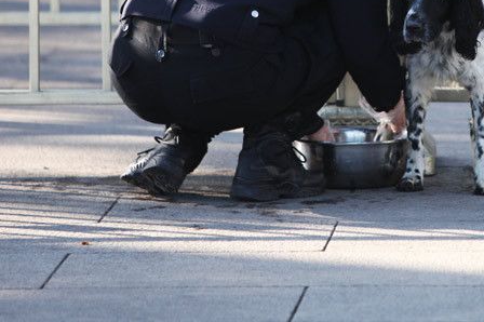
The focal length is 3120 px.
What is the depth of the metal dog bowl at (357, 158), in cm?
1024.2
